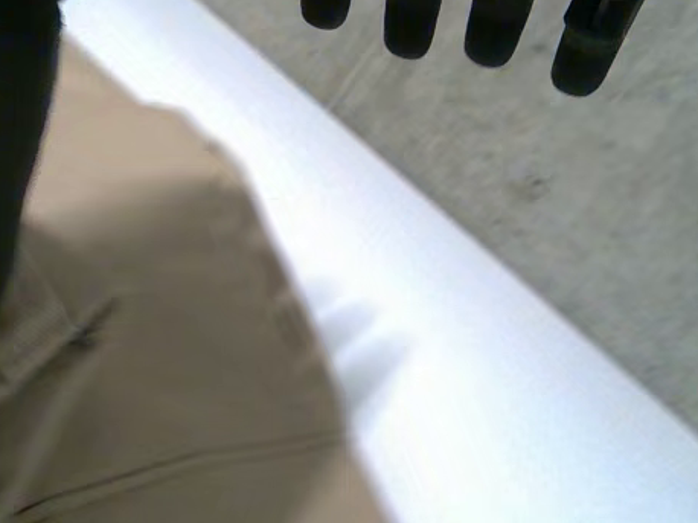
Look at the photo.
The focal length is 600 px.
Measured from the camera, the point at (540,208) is 56.0 centimeters away.
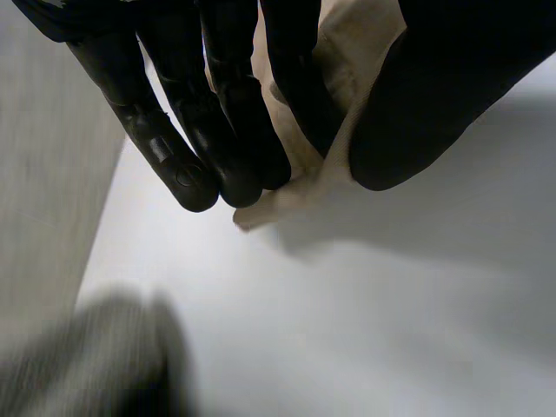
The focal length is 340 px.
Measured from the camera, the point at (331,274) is 16.5 centimeters away.
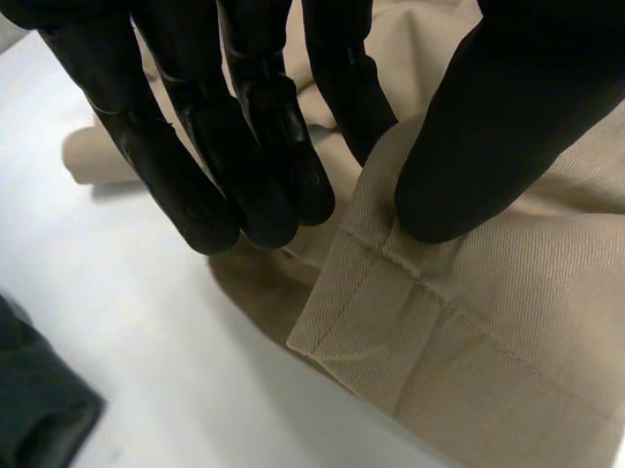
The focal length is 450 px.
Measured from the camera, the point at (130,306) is 24.8 centimeters away.
